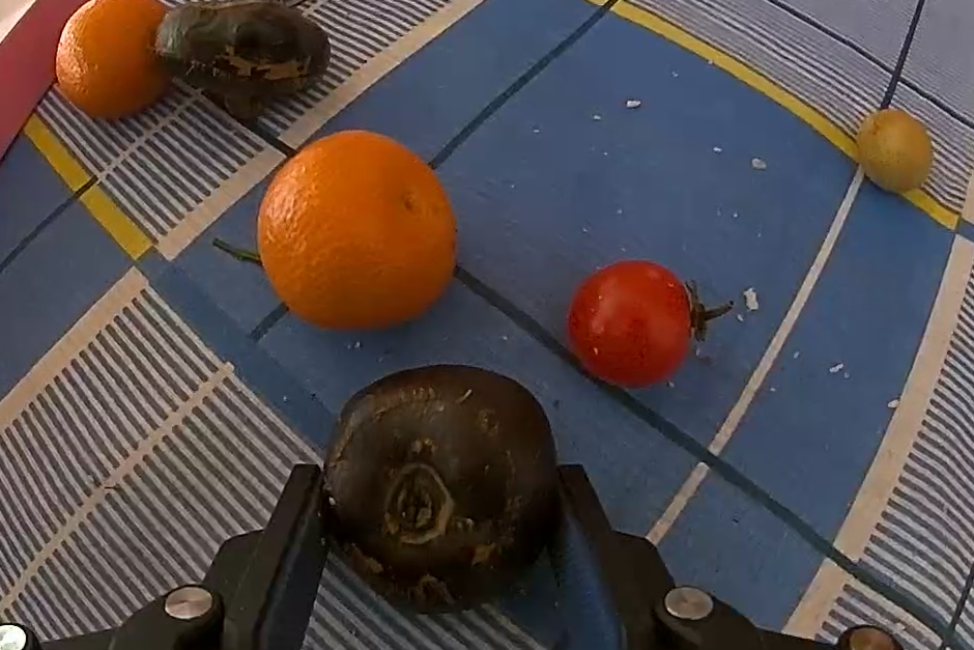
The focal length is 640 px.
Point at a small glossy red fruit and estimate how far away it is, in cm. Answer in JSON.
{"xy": [636, 319], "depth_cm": 11.8}
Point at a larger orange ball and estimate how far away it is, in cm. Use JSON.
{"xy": [354, 217], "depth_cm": 11.6}
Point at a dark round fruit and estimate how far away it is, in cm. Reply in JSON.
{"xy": [440, 474], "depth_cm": 10.4}
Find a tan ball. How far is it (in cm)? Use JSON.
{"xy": [895, 150], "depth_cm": 13.8}
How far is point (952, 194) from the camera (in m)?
0.146
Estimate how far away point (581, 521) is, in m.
0.097
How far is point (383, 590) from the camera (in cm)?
10.7
